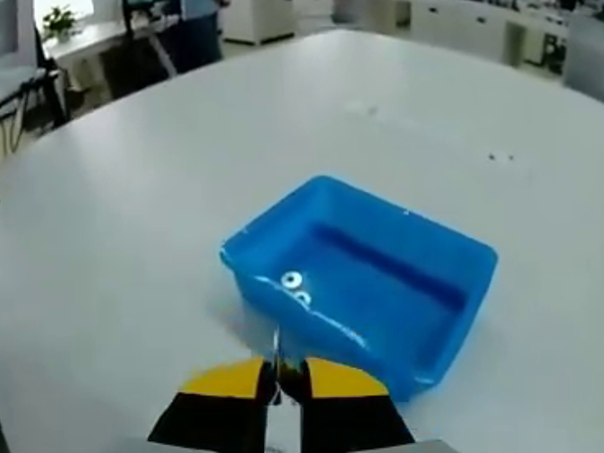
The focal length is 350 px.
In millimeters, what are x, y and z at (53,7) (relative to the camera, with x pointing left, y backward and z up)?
(2065, -1896, 1772)

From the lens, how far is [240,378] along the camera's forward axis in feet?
0.29

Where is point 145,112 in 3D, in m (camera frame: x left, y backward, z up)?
(0.292, -0.576, 0.209)

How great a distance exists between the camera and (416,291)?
26.8 centimetres

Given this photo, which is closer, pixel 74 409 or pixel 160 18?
pixel 74 409

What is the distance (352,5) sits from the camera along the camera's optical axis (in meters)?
1.80

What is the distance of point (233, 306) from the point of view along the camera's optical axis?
10.49 inches

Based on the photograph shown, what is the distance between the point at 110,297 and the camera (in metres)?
0.27

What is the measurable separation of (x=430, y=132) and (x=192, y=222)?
0.35 meters

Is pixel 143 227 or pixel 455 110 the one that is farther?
pixel 455 110

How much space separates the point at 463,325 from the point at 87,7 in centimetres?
449.9

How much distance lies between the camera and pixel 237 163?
1.388 feet

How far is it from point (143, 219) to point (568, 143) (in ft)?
2.09

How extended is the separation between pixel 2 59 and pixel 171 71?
159.2cm

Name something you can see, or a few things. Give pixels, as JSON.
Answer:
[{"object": "tweezers", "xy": [278, 350]}]

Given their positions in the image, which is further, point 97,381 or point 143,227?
point 143,227

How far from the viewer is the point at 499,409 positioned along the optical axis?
0.614 ft

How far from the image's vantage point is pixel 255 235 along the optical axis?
0.26m
